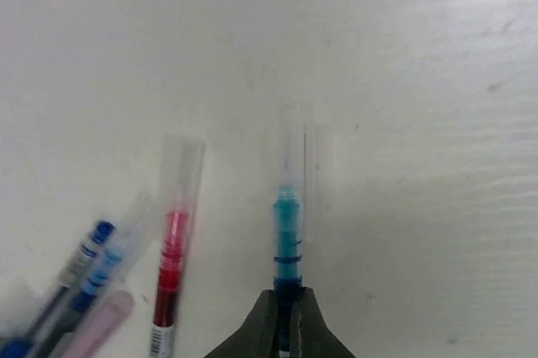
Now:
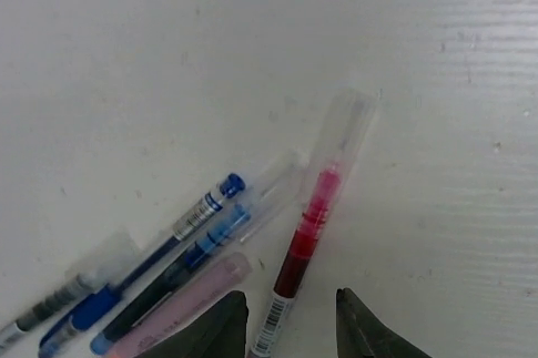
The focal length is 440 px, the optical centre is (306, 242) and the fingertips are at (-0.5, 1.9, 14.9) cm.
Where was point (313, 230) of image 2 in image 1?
[173, 264]
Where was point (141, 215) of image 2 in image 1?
[34, 266]
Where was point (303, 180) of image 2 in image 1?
[159, 217]
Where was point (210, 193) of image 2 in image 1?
[82, 243]
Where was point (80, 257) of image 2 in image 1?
out of view
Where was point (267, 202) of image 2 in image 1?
[132, 243]
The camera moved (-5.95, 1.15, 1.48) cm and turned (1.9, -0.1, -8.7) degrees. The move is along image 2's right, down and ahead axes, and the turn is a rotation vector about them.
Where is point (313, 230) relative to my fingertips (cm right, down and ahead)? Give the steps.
In image 1: (173, 264)
Lens distortion: small
Corrected for the turn = (173, 264) rotated by (-1.9, 0.1, 8.7) degrees = (171, 258)
Parallax in x = 171 − 313 = -142 px
Pixels from centre = 171 − 306 = -135 px
Depth = (focal length × move right − pixels from centre × move ahead) / parallax = (440 × (-5.95) − (-135) × 1.48) / (-142) = (-2618 − (-199.8)) / (-142) = -2418.2 / (-142) = 17.0 cm
Right of the camera = (x − centre x) × depth / focal length = (313 − 306) × 17.0 / 440 = 0.3 cm
Down from the camera = (y − centre y) × depth / focal length = (230 − 242) × 17.0 / 440 = -0.5 cm
From the fingertips = (right, down, depth) − fingertips = (0.3, -0.5, 17.0) − (-0.5, 1.9, 14.9) = (0.8, -2.4, 2.1) cm
Between the fingers? no
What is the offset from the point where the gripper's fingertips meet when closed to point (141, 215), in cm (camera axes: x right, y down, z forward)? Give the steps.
In image 1: (34, 266)
Lens distortion: small
Corrected for the turn = (34, 266) rotated by (-1.9, 0.1, 8.7) degrees = (33, 239)
Parallax in x = 33 − 141 = -108 px
Pixels from centre = 33 − 306 = -273 px
Depth = (focal length × move right − pixels from centre × move ahead) / parallax = (440 × (-5.95) − (-273) × 1.48) / (-108) = (-2618 − (-404.04)) / (-108) = -2213.96 / (-108) = 20.5 cm
Right of the camera = (x − centre x) × depth / focal length = (141 − 306) × 20.5 / 440 = -7.7 cm
Down from the camera = (y − centre y) × depth / focal length = (215 − 242) × 20.5 / 440 = -1.3 cm
From the fingertips = (right, down, depth) − fingertips = (-7.7, -1.3, 20.5) − (-0.5, 1.9, 14.9) = (-7.2, -3.2, 5.6) cm
Between the fingers? no
